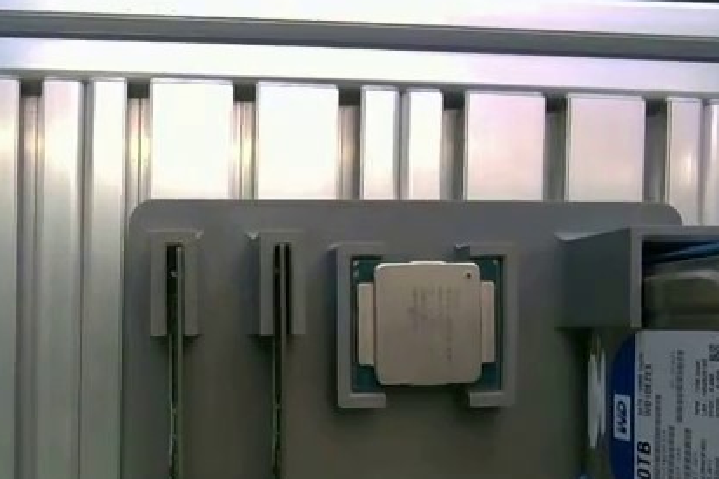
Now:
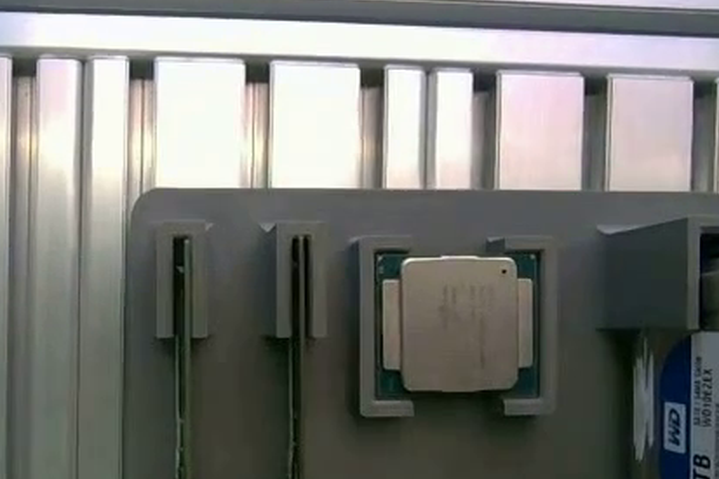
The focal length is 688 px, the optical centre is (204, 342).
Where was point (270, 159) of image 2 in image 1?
[257, 171]
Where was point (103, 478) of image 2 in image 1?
[103, 464]
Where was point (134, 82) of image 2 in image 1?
[132, 101]
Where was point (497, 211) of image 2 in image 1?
[463, 220]
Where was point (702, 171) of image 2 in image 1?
[655, 182]
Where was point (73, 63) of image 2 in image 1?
[76, 84]
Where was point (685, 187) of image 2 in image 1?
[637, 197]
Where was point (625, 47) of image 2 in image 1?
[584, 69]
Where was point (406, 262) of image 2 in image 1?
[379, 267]
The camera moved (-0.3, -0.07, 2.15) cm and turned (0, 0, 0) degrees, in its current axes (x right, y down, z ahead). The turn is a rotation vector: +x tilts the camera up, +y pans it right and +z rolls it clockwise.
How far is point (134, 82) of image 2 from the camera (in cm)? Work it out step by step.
Match in image 1: (132, 101)
Lens distortion: small
Without the rotation = (132, 101) rotated by (0, 0, 0) degrees = (132, 101)
Shift in y = 101 - 82 = 19 px
Pixels from centre = 101 - 342 = -241 px
Depth = (focal length * move down - pixels from centre * move ahead) / shift = (688 * (-0.07) - (-241) * 2.15) / 19 = (-48.16 - (-518.15)) / 19 = 469.99 / 19 = 24.7 cm
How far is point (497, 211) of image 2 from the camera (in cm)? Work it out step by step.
Match in image 1: (463, 220)
Lens distortion: small
Without the rotation = (463, 220) rotated by (0, 0, 0) degrees = (463, 220)
Shift in x = 463 - 497 = -34 px
Pixels from centre = 463 - 204 = 259 px
Depth = (focal length * move right - pixels from centre * move ahead) / shift = (688 * (-0.3) - 259 * 2.15) / (-34) = (-206.4 - 556.85) / (-34) = -763.25 / (-34) = 22.4 cm
